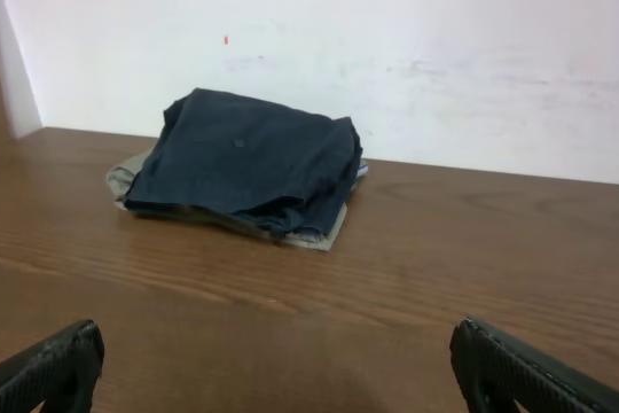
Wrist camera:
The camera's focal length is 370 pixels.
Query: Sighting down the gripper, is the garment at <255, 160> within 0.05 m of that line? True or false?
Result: false
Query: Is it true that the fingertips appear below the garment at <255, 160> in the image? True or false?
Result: true
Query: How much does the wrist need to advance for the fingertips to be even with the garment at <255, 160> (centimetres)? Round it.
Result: 33 cm
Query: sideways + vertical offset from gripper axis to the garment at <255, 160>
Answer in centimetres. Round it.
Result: left: 3 cm, then down: 7 cm
